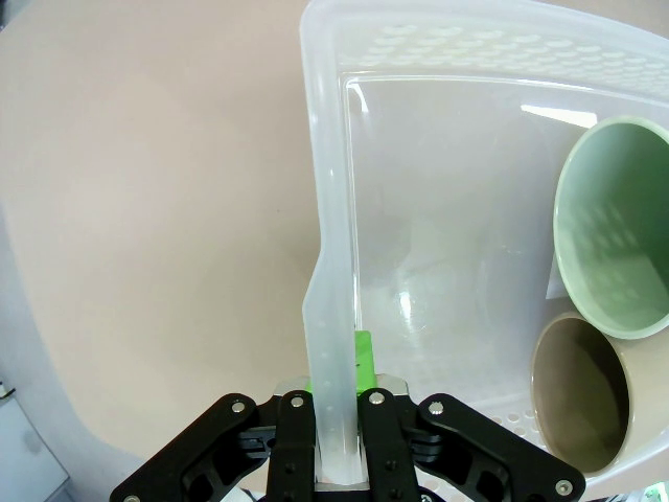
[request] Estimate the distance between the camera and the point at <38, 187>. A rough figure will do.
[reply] 317mm
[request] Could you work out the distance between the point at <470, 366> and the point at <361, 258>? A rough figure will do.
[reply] 113mm
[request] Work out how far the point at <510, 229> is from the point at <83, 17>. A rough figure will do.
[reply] 398mm
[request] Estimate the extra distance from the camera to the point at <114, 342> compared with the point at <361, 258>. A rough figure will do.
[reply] 111mm
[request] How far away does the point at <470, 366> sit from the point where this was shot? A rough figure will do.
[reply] 252mm
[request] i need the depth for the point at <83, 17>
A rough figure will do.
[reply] 242mm
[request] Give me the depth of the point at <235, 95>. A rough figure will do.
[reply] 236mm
